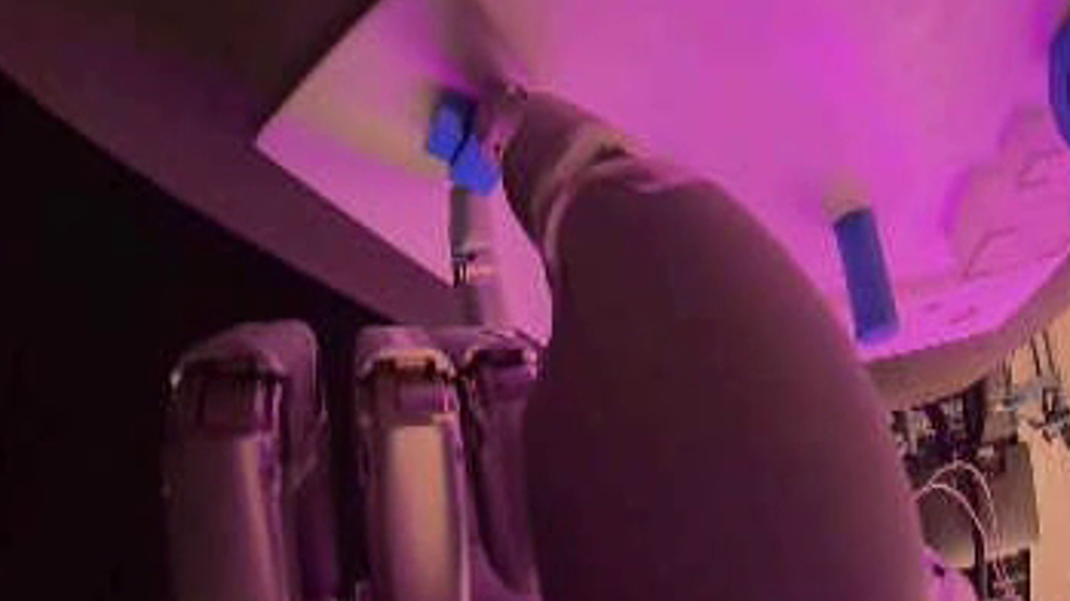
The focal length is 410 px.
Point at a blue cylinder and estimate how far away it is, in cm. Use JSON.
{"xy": [875, 317], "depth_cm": 11.7}
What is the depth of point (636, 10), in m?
0.077
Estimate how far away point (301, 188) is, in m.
0.152
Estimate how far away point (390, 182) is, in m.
0.145
